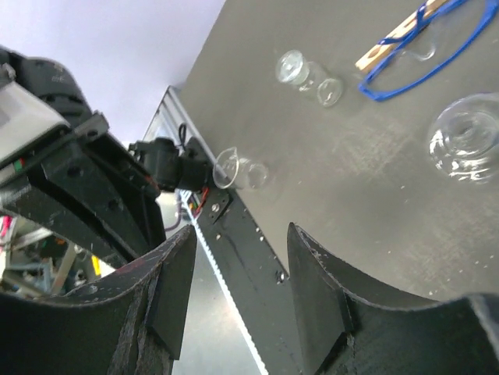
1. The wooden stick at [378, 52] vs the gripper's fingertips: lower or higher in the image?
Higher
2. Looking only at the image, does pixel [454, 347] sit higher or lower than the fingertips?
Lower
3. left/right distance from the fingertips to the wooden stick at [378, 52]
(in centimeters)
Right: 16 centimeters
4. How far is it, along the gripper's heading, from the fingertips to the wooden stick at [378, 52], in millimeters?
Around 276 millimeters
